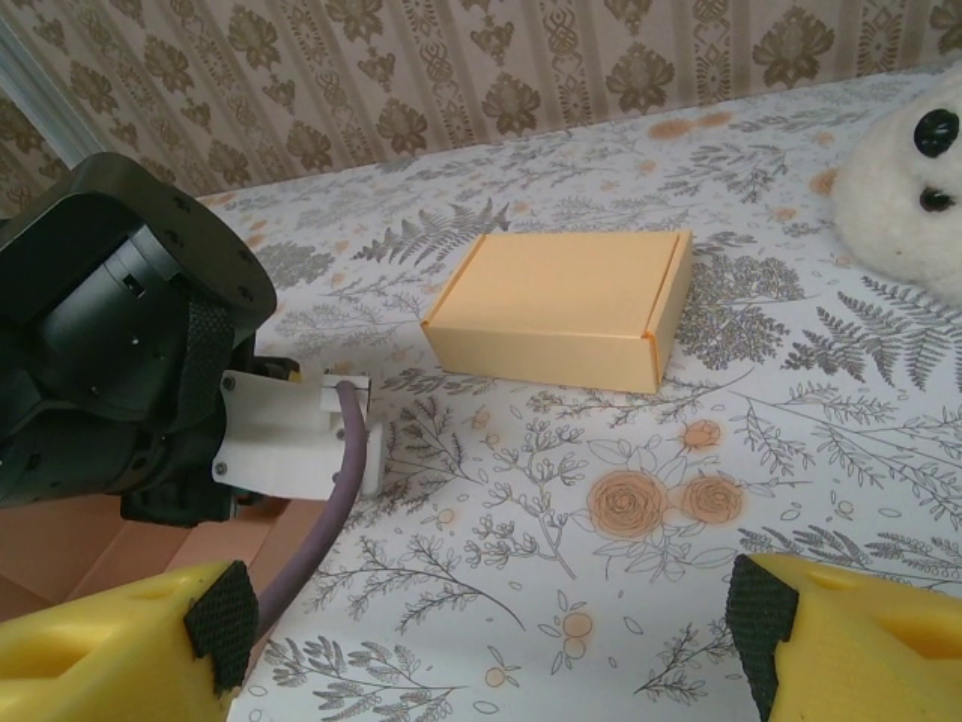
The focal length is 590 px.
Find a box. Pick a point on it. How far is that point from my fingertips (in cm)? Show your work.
Where the fingertips would meet: at (492, 584), depth ≈ 9.3 cm
Box: at (565, 309), depth ≈ 35.1 cm
Ahead = object depth - fingertip depth = 35.1 - 9.3 = 25.8 cm
Right of the fingertips ≈ 4.7 cm
Down from the fingertips ≈ -6.6 cm
Distance = √(ahead² + right² + down²) = √(25.8² + 4.7² + (-6.6)²) = 27.0 cm
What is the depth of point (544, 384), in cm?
37.1
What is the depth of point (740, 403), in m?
0.317
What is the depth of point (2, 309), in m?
0.167
